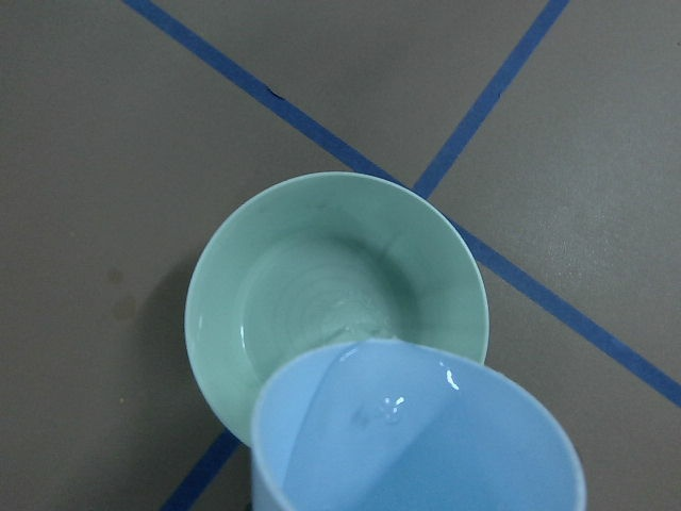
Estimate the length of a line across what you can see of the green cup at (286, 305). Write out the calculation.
Real size ~ 12.0 cm
Endpoints: (187, 341), (464, 242)
Size in pixels = sqrt((464 - 187)**2 + (341 - 242)**2) = 294 px
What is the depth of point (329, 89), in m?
0.27
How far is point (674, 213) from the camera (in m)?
0.27
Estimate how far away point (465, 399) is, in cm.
15.5
